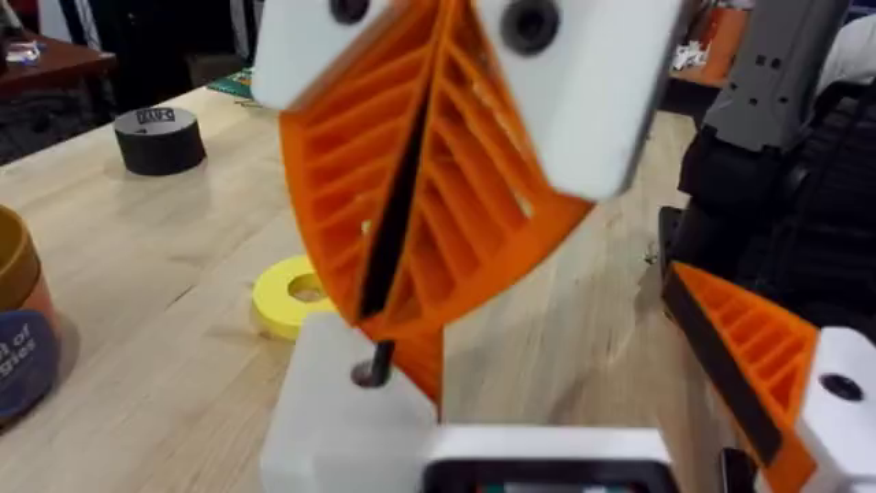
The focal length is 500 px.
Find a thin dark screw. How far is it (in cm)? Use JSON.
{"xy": [370, 370], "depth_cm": 12.9}
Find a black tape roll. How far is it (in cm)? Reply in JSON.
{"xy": [156, 137], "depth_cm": 54.3}
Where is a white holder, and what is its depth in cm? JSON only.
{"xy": [336, 419], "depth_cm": 11.3}
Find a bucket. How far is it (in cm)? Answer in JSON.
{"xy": [21, 329], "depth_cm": 28.3}
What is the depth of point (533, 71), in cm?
8.3
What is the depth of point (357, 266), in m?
0.115
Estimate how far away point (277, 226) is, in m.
0.498
